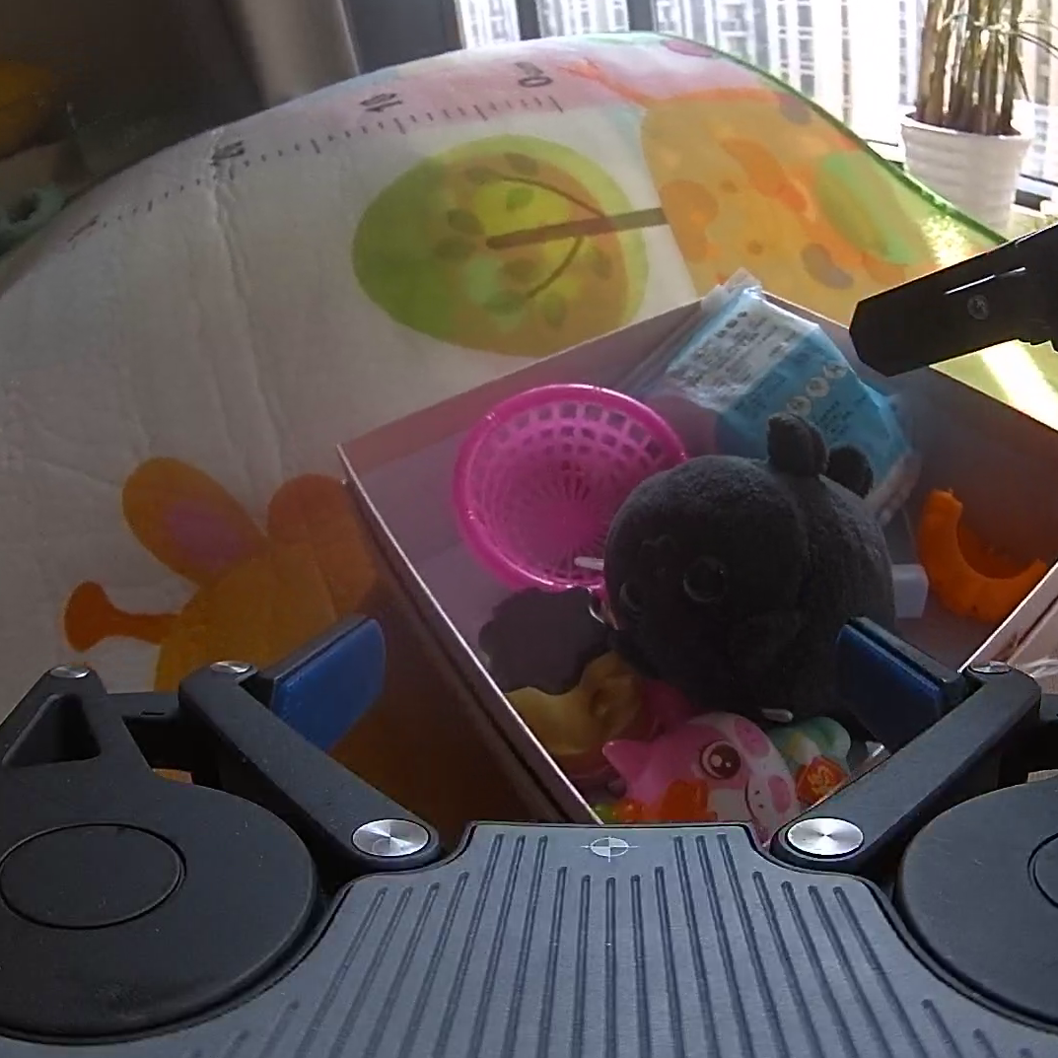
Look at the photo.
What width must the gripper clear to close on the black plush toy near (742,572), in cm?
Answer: It's about 8cm across.
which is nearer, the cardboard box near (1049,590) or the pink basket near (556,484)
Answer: I'd say the cardboard box.
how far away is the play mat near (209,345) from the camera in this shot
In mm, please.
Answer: Somewhere near 298mm.
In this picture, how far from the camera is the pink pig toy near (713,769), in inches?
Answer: Around 6in.
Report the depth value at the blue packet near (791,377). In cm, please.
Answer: It's roughly 26cm from the lens.
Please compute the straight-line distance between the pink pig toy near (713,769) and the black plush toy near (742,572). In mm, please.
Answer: ~47mm
